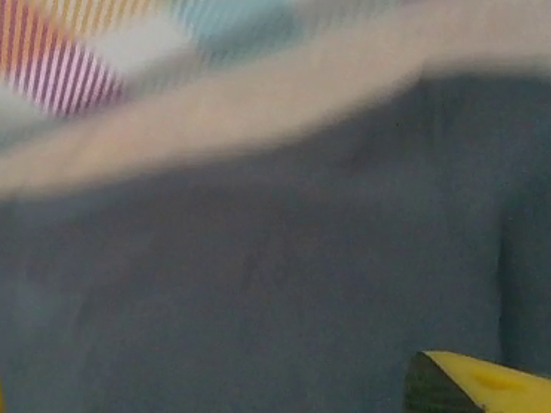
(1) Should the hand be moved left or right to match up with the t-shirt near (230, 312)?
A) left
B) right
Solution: B) right
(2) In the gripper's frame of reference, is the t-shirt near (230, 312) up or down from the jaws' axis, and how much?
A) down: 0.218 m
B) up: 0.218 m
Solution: A) down: 0.218 m
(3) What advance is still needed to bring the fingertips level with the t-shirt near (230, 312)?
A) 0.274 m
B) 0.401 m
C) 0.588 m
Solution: A) 0.274 m
